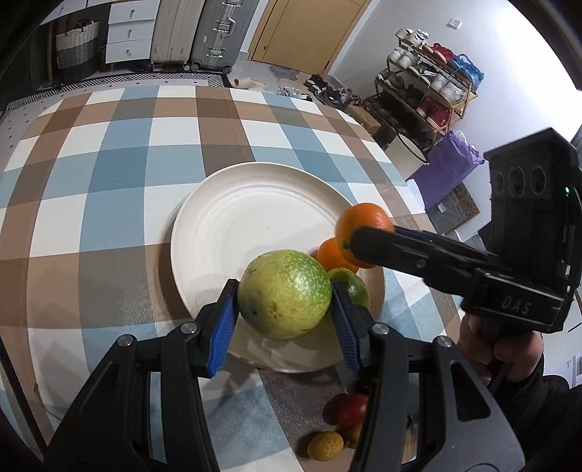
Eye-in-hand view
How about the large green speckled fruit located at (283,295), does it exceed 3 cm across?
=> Yes
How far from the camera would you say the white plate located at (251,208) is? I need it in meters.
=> 0.214 m
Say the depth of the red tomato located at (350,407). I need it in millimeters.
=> 128 mm
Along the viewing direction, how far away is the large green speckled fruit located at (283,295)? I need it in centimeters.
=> 9.2 cm
